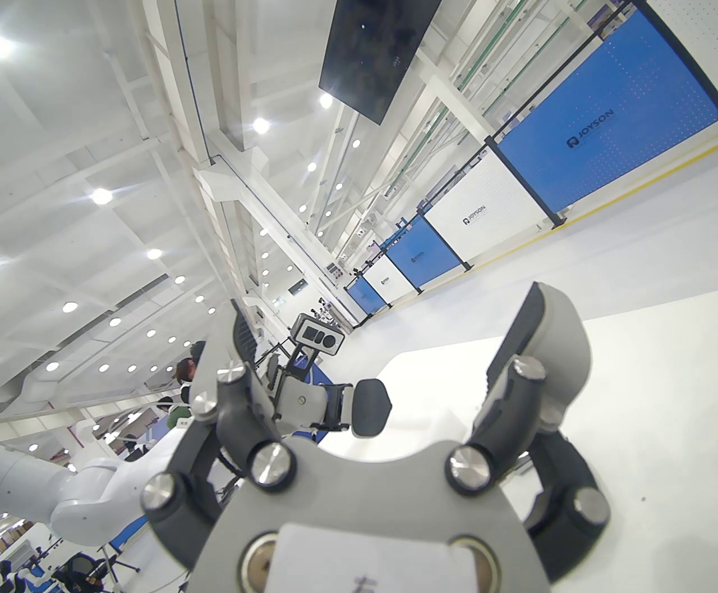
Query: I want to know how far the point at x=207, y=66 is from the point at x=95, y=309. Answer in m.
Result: 4.11
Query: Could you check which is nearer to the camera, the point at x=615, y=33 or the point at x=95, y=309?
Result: point at x=615, y=33
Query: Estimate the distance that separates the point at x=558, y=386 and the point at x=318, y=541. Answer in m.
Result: 0.07
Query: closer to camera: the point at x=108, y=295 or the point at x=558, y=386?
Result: point at x=558, y=386
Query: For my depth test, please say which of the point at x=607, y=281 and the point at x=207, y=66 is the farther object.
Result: point at x=207, y=66
